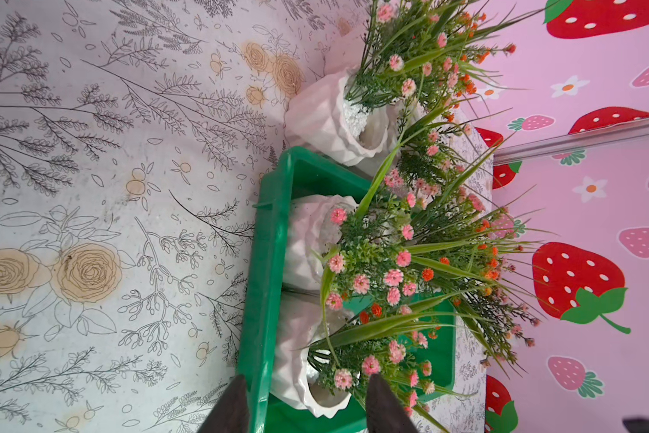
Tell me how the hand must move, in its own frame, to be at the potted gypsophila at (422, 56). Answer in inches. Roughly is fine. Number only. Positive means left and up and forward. [-3, 4, 7]
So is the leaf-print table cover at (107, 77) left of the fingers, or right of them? left
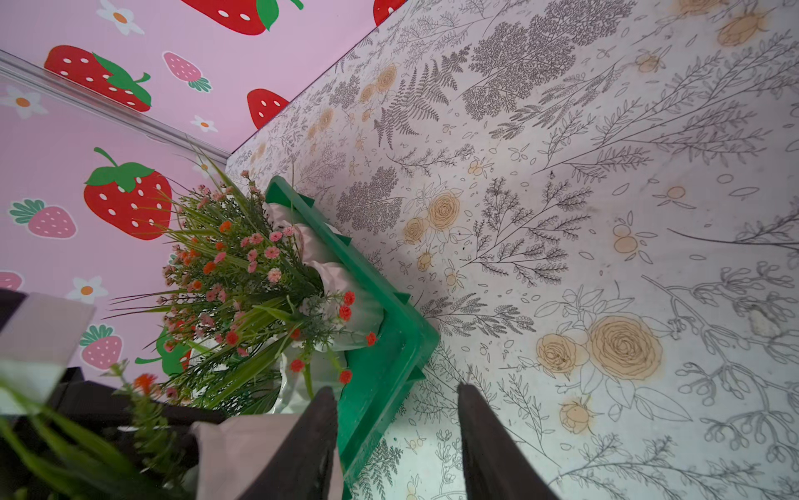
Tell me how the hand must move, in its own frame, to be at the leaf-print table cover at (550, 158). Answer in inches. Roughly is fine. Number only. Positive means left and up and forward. [-5, 2, 7]
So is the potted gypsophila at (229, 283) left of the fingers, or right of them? left
